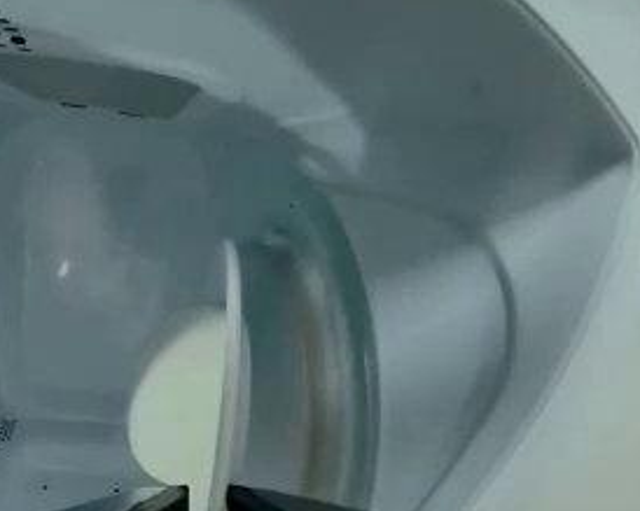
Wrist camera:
How far off is the surface at [92, 344] from whoever took this picture in centimeters?
24.0 cm

please estimate depth for the surface at [92, 311]
(Unit: centimeters)
23.5 cm

From this vantage point, how far off is the surface at [66, 248] in centimeters?
21.6 cm

Give me the depth of the surface at [78, 442]. (Unit: centimeters)
24.4 cm

Tell me the distance between the camera and the surface at [134, 318]. (Unit: centimeters)
24.7 cm

How far does the camera sit from the surface at [92, 253] in centimeters?
22.5 cm

